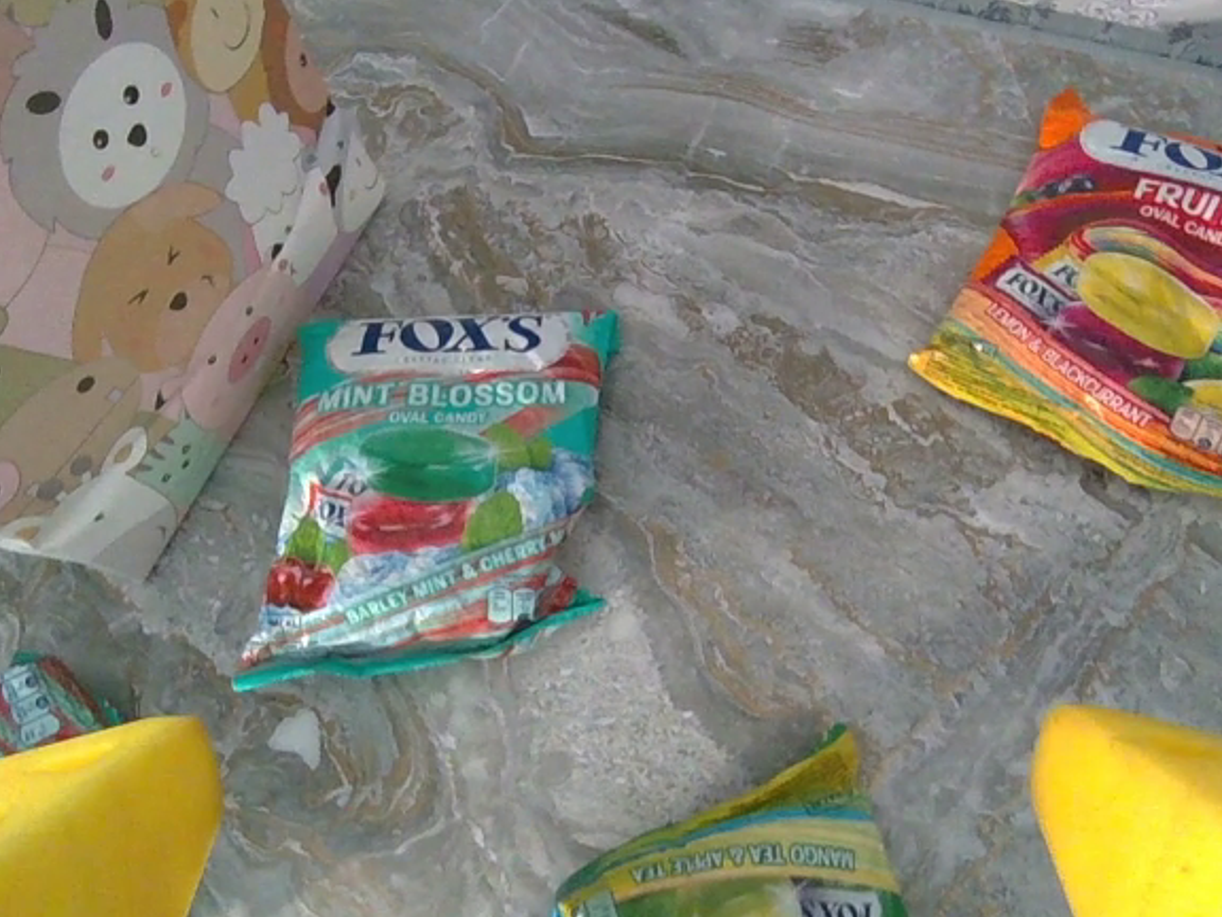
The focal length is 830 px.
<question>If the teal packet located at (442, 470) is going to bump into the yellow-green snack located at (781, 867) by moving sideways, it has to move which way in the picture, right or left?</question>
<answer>right</answer>
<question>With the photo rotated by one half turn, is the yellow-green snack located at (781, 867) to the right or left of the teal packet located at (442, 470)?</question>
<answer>left</answer>
